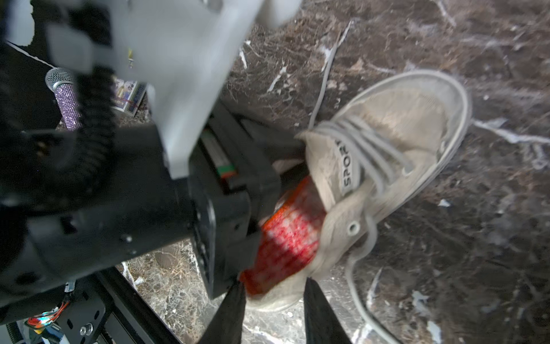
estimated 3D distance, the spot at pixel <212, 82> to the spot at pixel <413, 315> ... 9 in
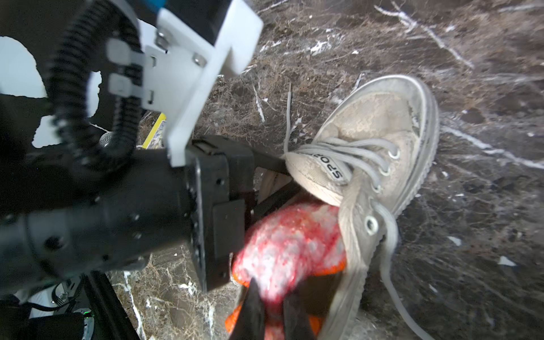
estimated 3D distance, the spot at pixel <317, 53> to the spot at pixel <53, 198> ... 13 in
